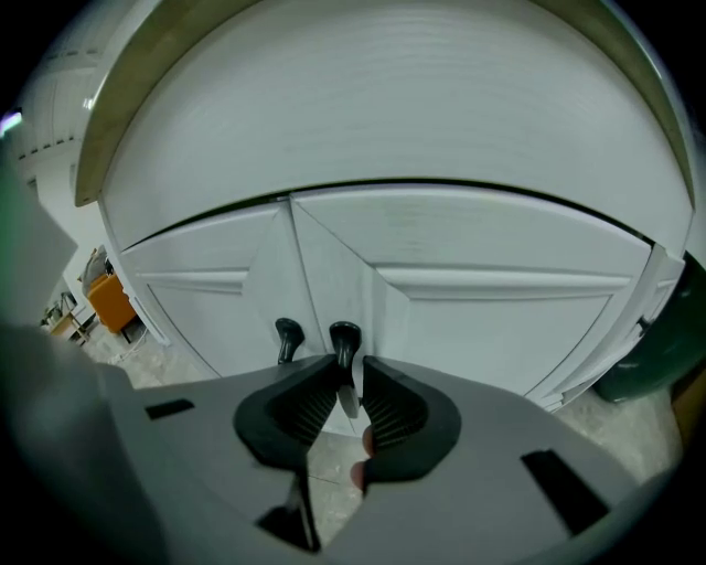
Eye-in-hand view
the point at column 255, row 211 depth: 6 centimeters
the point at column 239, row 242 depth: 7 centimeters
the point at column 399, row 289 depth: 9 centimeters
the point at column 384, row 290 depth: 9 centimeters
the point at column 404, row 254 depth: 8 centimeters
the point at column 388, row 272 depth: 9 centimeters
